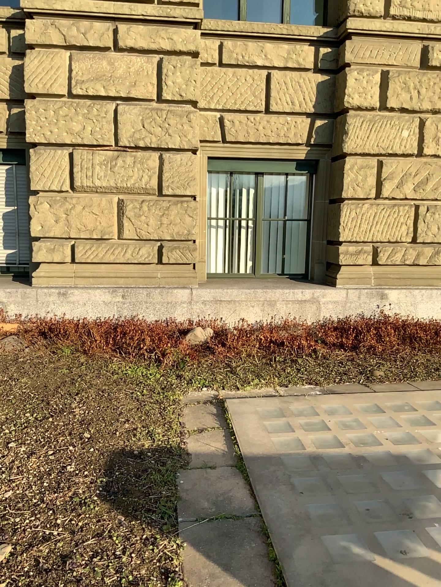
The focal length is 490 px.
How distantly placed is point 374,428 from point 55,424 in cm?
213

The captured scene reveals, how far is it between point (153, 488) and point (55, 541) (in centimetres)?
58

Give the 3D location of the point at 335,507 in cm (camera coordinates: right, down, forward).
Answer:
(56, 107, 238)

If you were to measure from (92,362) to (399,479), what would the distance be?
2.92m

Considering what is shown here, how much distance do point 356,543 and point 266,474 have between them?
26.4 inches

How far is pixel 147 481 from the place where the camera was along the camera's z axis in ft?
8.57

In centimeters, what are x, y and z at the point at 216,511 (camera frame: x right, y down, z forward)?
(-2, 109, 237)

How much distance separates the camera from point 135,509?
92.9 inches

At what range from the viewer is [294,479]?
263 centimetres

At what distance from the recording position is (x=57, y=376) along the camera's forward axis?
4.14 meters

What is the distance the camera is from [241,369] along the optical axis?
453 centimetres

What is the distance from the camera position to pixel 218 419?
3496mm

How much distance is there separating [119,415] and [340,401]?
169cm

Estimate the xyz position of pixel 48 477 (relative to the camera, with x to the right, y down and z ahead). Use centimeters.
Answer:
(-92, 102, 260)

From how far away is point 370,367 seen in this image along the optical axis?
4.55 meters

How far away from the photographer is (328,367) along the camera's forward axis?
457 centimetres

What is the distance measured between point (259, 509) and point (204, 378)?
6.65 feet

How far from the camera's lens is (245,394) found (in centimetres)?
401
